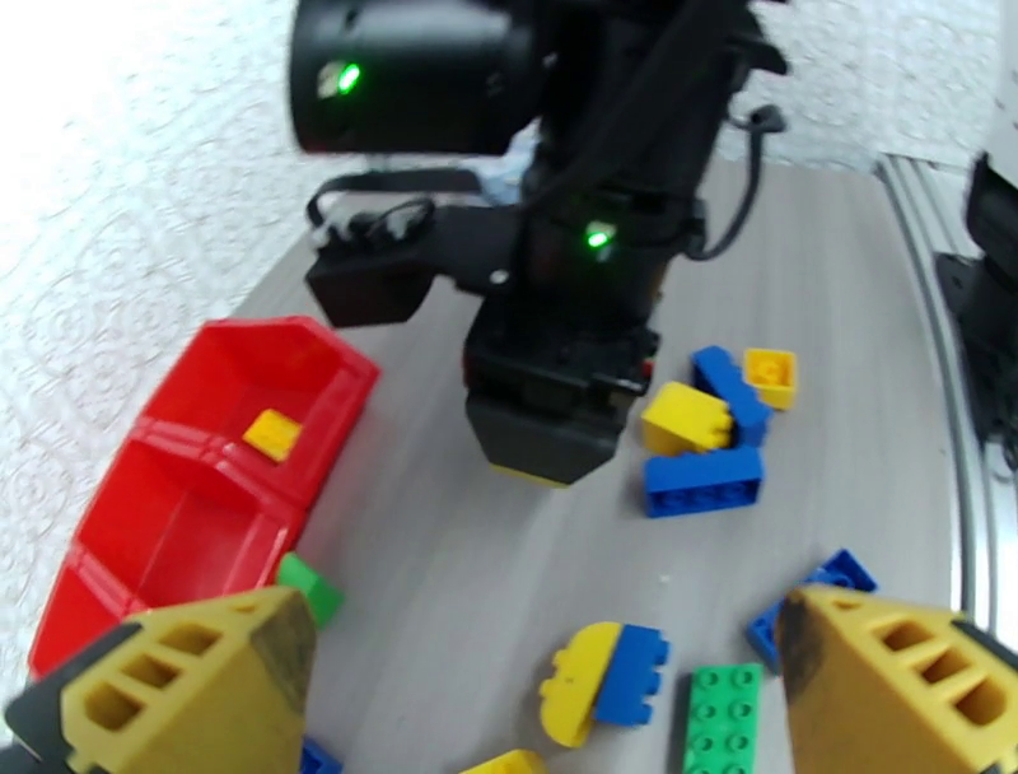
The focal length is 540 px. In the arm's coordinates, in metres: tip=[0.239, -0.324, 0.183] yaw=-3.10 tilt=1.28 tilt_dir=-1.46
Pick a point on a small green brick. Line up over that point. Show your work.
Small green brick: pixel (723, 696)
Spot straight below the gripper: (613, 718)
Offset right in the image ≈ 0.049 m
Offset up in the image ≈ 0.004 m
Image right, in the arm's axes = (cos(yaw), sin(yaw)) = (cos(-3.10), sin(-3.10)) = (-0.999, -0.042)
Image up, in the arm's axes = (-sin(yaw), cos(yaw)) = (0.042, -0.999)
Move = offset right × image right + offset up × image up = 0.049 × (-0.999, -0.042) + 0.004 × (0.042, -0.999) = (-0.049, -0.006) m
New position = tip + move = (0.239, -0.324) + (-0.049, -0.006) = (0.190, -0.330) m
Distance to move = √((-0.049)² + (-0.006)²) = 0.049 m
Lined up to begin with (within 0.02 m)? 0.049 ≥ 0.02, so no
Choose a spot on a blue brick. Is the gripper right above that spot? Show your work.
Blue brick: pixel (641, 648)
Spot straight below the gripper: (613, 718)
Offset right in the image ≈ 0.014 m
Offset up in the image ≈ 0.031 m
Image right, in the arm's axes = (cos(yaw), sin(yaw)) = (cos(-3.10), sin(-3.10)) = (-0.999, -0.042)
Image up, in the arm's axes = (-sin(yaw), cos(yaw)) = (0.042, -0.999)
Move = offset right × image right + offset up × image up = 0.014 × (-0.999, -0.042) + 0.031 × (0.042, -0.999) = (-0.013, -0.032) m
New position = tip + move = (0.239, -0.324) + (-0.013, -0.032) = (0.226, -0.356) m
Distance to move = √((-0.013)² + (-0.032)²) = 0.035 m
Lined up (within 0.02 m)? 0.035 ≥ 0.02, so no
